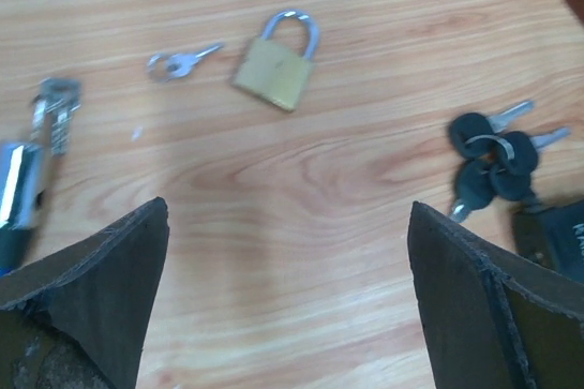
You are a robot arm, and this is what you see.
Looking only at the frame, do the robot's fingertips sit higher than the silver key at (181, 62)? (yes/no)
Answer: No.
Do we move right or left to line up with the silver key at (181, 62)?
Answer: Left, I think.
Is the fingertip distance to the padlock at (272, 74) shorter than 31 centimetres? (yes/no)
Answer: Yes
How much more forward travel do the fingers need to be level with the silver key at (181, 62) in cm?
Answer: Something like 12.3 centimetres.
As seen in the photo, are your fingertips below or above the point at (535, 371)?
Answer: In the photo, the fingertips are above the point at (535, 371).
